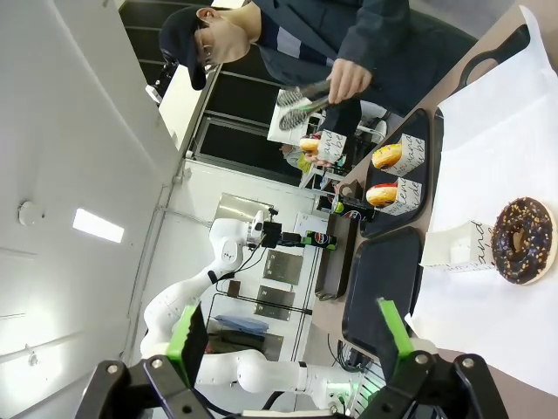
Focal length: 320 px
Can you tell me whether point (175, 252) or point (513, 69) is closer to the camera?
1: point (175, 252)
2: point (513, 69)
2: point (513, 69)
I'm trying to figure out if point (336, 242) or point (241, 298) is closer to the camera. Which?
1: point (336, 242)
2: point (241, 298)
1: point (336, 242)
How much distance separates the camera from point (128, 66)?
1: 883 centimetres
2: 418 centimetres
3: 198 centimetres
3: 198 centimetres
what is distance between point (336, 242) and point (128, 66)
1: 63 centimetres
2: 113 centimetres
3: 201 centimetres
3: 201 centimetres
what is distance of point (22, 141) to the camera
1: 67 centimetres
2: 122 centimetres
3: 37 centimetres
2: 122 centimetres
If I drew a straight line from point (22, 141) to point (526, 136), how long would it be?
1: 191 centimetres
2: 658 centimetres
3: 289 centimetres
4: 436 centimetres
1: 191 centimetres
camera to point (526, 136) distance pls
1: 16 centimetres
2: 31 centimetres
2: 31 centimetres
